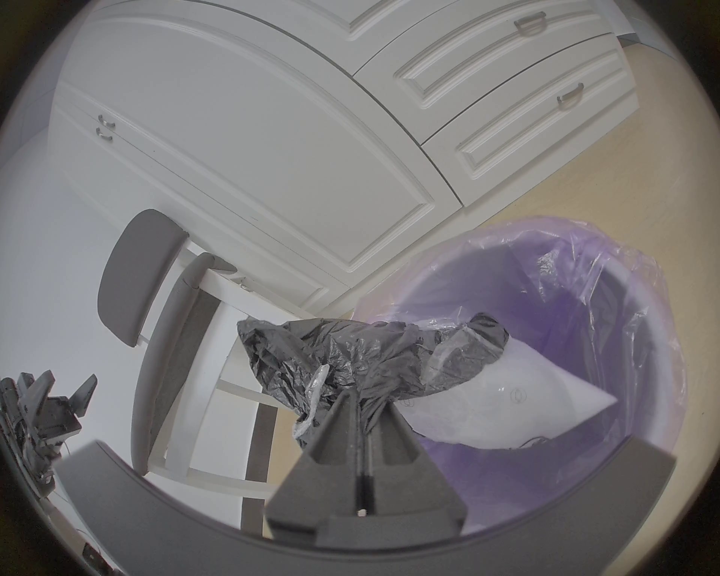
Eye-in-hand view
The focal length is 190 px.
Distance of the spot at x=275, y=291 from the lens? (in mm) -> 644 millimeters.
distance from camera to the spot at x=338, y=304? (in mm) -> 706 millimeters.
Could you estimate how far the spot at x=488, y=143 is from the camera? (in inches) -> 11.7 inches.
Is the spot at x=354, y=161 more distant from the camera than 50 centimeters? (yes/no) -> No.
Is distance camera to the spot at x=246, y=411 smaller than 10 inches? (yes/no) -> No.
